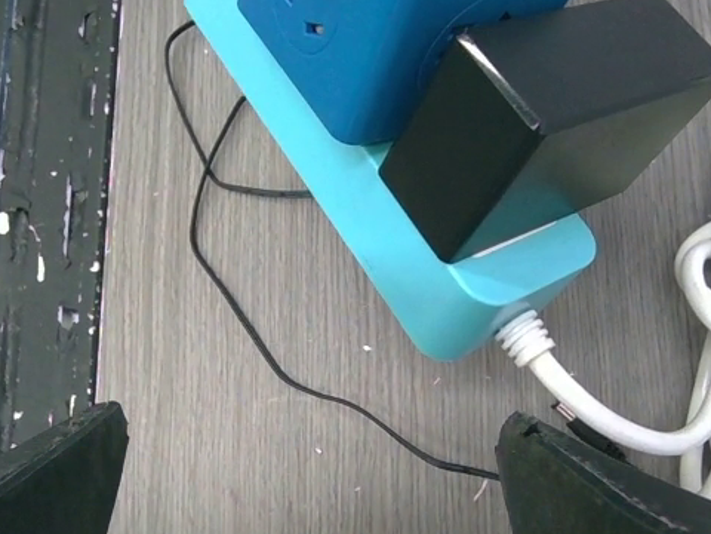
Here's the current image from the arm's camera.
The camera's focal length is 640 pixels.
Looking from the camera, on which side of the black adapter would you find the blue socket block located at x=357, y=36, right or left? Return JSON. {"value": "left"}
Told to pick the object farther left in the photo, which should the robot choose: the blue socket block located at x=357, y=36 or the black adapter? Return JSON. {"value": "the blue socket block"}
